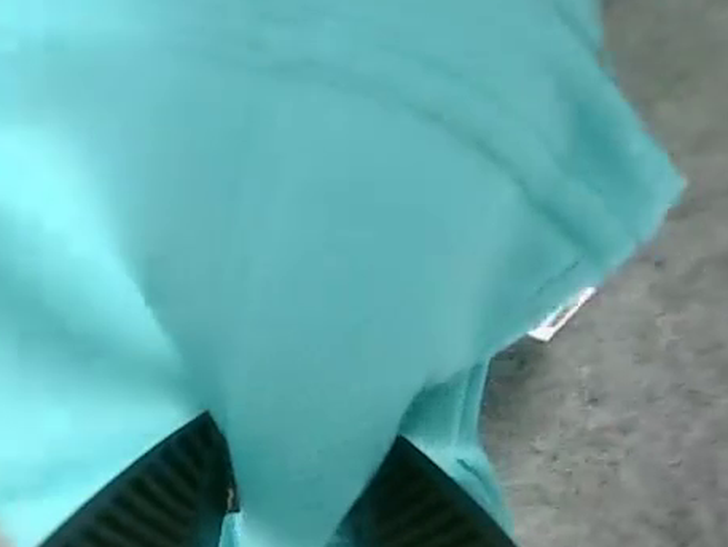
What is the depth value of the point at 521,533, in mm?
Around 197 millimetres
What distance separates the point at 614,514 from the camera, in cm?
Around 19.4 centimetres
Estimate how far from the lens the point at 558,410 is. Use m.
Around 0.184 metres
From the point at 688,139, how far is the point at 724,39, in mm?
Around 20 millimetres
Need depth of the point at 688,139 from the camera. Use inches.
Around 6.2 inches
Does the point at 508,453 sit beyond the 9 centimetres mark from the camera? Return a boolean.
True
